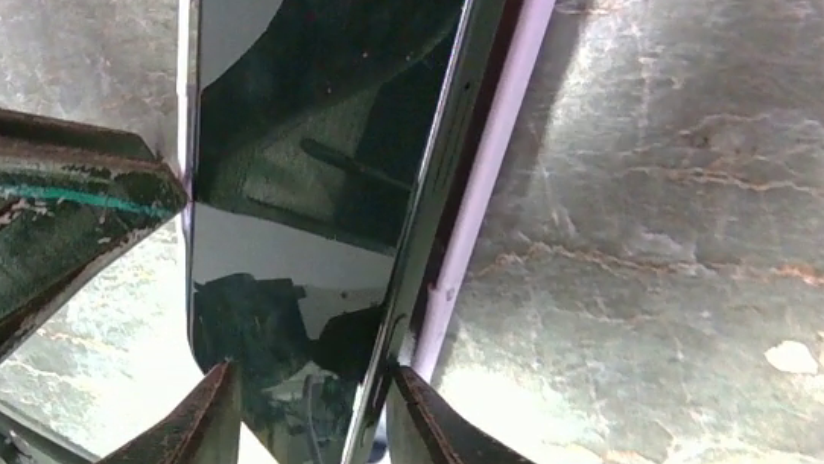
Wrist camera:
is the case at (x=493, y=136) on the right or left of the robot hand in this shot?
right
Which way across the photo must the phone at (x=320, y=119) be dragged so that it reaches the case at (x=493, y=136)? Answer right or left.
right
